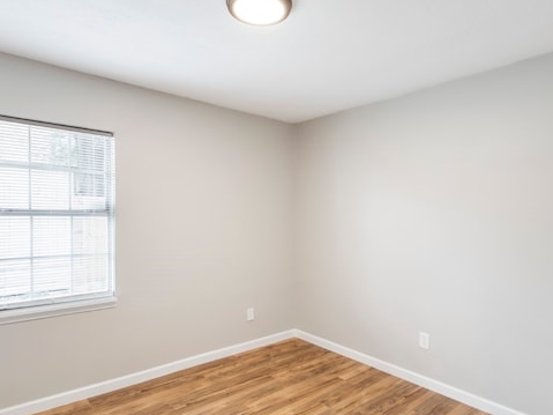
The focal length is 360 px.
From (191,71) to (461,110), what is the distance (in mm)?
2079

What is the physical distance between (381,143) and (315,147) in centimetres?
85

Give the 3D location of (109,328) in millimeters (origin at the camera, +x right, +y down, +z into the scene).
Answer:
(-1324, 964, 2863)

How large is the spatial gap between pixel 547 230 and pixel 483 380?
1.19 metres

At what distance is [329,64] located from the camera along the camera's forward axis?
2.55 metres

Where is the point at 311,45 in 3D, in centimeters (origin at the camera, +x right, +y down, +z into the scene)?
(22, -102, 228)

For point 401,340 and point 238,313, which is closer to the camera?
point 401,340

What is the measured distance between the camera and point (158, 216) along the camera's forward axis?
315 cm

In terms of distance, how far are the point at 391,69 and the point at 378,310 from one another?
2.08m

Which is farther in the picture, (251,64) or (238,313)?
(238,313)

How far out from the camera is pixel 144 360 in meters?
3.04

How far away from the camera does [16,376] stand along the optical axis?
2.47 meters

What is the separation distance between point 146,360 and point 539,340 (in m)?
2.98

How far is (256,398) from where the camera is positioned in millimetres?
2741

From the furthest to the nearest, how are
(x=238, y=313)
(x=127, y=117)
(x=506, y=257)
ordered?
1. (x=238, y=313)
2. (x=127, y=117)
3. (x=506, y=257)

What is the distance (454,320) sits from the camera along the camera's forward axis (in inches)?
108

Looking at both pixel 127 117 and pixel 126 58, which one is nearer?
pixel 126 58

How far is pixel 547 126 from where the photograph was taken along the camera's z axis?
2.31m

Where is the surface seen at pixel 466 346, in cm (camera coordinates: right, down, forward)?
(146, 106, 266)

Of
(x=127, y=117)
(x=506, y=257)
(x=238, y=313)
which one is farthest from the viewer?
(x=238, y=313)

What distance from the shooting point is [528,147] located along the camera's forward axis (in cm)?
239

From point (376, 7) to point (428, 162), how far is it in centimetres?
148

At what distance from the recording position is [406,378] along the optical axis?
9.91 ft
